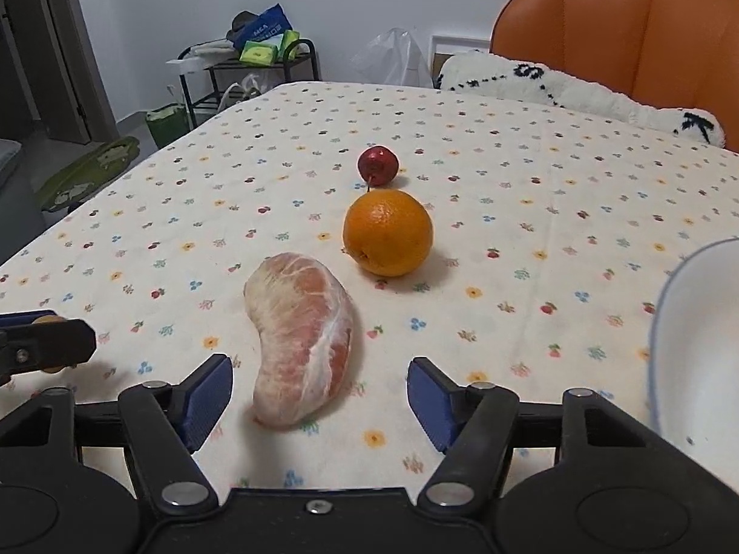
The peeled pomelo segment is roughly 0.039m across.
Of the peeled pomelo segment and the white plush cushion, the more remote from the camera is the white plush cushion.
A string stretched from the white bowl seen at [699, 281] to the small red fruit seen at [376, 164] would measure 0.199m.
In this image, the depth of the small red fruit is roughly 0.280m.
